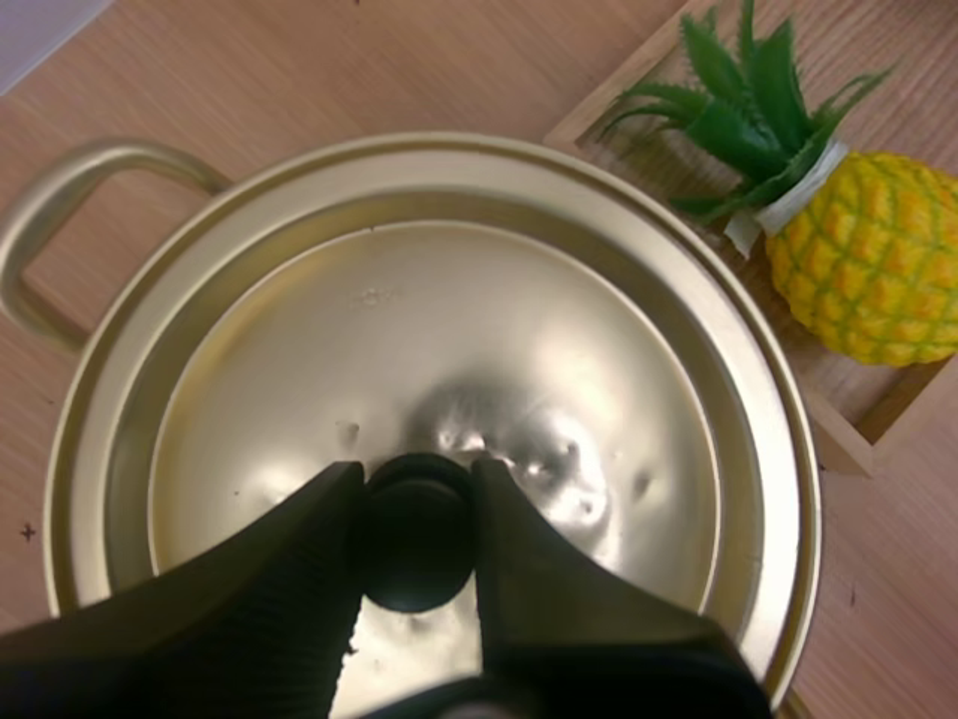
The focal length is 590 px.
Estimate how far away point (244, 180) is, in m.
0.14
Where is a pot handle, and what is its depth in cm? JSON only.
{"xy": [54, 195], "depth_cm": 11.5}
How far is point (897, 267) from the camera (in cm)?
15.9
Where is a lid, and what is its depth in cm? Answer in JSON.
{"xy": [464, 298], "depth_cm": 14.4}
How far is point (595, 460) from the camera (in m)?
0.14
